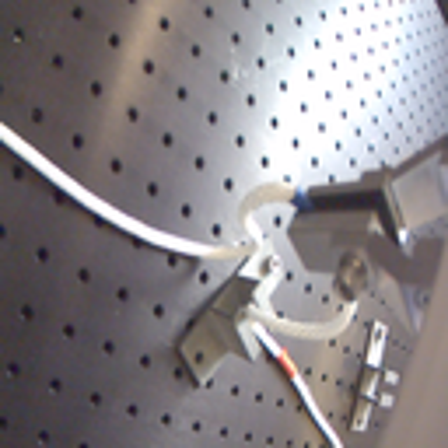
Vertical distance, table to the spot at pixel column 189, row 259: 0.0 cm.
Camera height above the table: 19.8 cm.
